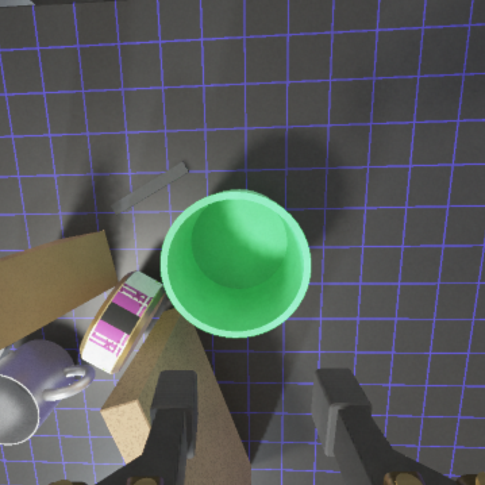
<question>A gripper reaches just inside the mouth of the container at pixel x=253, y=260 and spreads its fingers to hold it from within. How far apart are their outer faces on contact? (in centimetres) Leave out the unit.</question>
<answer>8.9</answer>
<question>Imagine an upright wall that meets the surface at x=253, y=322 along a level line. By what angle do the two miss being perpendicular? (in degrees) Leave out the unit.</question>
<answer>89</answer>
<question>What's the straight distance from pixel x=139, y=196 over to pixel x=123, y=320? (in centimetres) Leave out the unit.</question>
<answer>11.6</answer>
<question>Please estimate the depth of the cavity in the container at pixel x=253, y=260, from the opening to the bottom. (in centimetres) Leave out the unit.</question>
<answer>9.0</answer>
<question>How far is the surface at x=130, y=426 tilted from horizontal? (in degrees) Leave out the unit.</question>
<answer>0</answer>
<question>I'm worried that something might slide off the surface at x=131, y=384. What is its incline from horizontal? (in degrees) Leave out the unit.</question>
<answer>90</answer>
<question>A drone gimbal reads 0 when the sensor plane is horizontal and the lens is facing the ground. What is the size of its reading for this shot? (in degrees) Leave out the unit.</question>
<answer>10</answer>
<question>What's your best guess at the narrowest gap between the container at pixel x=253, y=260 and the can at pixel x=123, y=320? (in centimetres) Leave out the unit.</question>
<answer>2.3</answer>
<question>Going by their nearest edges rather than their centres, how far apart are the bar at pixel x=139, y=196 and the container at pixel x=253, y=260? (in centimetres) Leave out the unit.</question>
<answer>2.9</answer>
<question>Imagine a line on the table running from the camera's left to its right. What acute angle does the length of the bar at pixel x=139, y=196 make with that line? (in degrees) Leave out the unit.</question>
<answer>29</answer>
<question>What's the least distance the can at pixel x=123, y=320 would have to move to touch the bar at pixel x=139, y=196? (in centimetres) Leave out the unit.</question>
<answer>5.6</answer>
